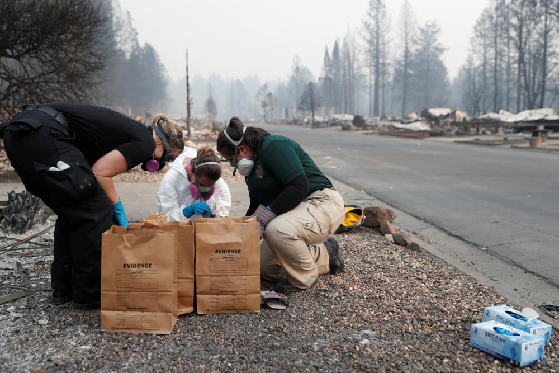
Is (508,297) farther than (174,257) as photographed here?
Yes

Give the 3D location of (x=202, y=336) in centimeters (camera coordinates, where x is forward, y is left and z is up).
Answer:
(309, 48, -93)

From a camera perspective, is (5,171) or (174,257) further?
(5,171)

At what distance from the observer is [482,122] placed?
106 feet

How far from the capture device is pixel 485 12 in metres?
62.1

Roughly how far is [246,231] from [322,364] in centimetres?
99

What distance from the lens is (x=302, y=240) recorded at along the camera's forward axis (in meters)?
3.81

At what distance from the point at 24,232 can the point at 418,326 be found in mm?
4538

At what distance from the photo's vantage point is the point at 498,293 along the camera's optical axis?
13.0 ft

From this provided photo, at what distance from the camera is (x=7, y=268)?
4.42 metres

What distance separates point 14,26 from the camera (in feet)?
35.5

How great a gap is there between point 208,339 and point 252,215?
3.95 feet

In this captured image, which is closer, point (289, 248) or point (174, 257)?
point (174, 257)

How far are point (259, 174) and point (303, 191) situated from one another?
0.38m

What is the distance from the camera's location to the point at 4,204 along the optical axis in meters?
6.57

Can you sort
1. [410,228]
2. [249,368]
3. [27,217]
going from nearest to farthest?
[249,368] → [27,217] → [410,228]

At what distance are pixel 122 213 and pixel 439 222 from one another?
4725mm

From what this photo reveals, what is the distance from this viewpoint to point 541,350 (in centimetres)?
282

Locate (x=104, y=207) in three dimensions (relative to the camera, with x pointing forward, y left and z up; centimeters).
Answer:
(340, 119, -15)

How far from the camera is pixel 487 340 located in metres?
2.89

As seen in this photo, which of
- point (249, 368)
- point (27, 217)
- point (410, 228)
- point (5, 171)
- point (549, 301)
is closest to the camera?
point (249, 368)

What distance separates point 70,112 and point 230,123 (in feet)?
3.81

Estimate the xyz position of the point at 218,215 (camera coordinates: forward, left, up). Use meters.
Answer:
(4.50, 0.55, -0.26)
